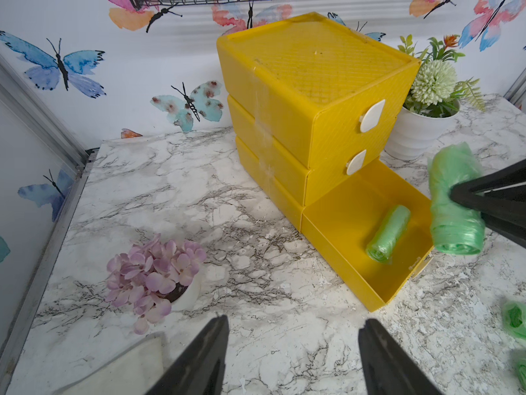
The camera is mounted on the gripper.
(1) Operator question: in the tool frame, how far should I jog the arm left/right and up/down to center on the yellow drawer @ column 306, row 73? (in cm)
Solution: 1.8 right / 9.6 up
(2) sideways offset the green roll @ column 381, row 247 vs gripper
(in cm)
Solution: 13.8 right
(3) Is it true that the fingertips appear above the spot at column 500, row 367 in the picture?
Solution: yes
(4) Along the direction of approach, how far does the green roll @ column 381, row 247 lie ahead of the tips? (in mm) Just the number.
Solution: 210
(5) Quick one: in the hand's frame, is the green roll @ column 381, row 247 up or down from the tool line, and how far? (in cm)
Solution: 12.5 down
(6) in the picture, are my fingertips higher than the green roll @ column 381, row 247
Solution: no
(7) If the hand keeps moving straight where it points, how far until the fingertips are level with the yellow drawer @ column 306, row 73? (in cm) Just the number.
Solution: 22.8
